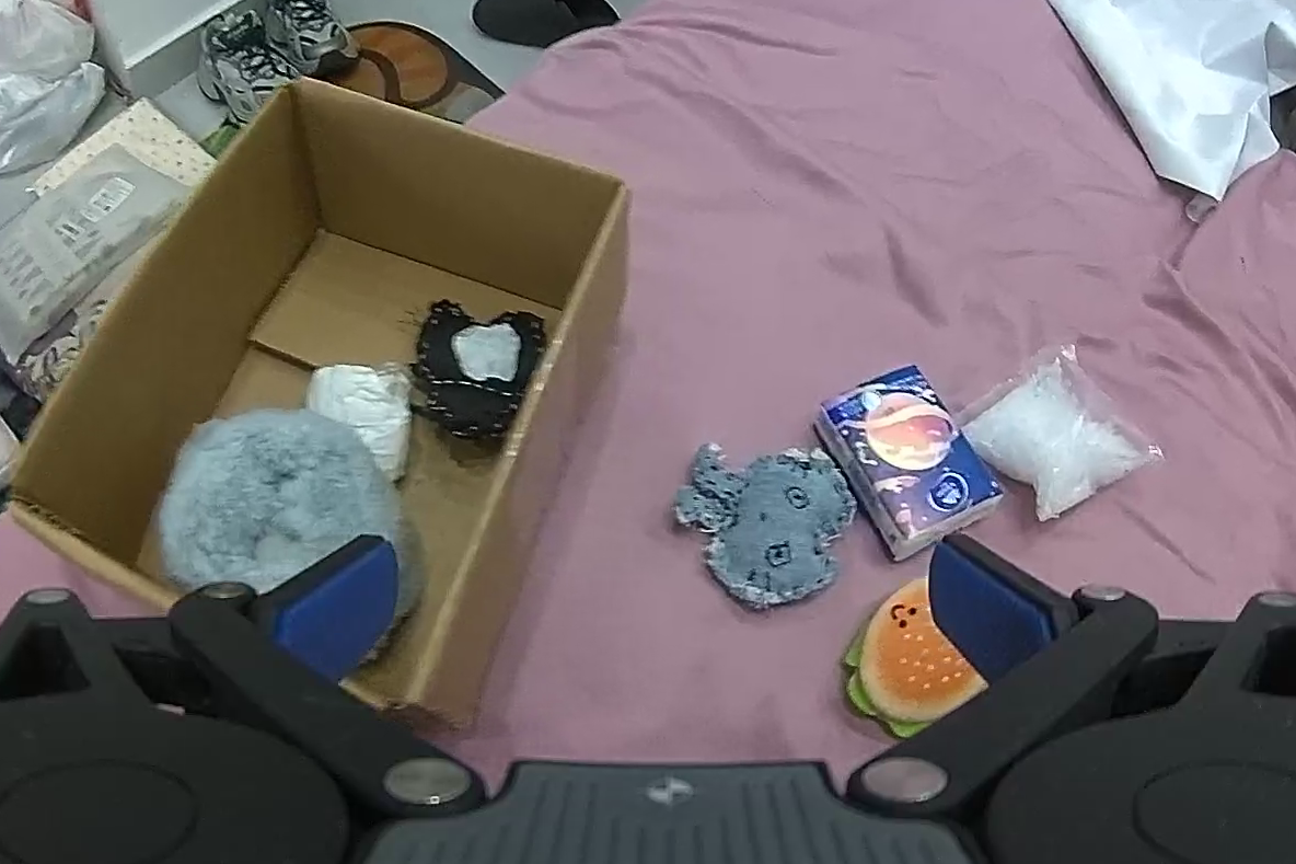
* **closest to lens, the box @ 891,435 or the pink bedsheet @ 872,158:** box
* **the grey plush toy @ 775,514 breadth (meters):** 0.063
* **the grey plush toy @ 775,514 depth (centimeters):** 30.7
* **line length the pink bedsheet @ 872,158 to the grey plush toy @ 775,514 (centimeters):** 23.1
